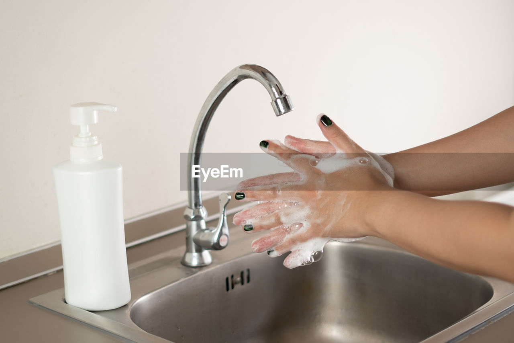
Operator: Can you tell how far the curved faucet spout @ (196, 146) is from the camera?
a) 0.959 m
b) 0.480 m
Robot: a
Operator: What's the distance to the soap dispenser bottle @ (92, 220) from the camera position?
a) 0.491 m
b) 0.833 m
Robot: b
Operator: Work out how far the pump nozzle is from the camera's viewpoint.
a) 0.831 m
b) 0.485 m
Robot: a
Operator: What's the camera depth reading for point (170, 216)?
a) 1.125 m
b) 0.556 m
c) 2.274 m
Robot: a
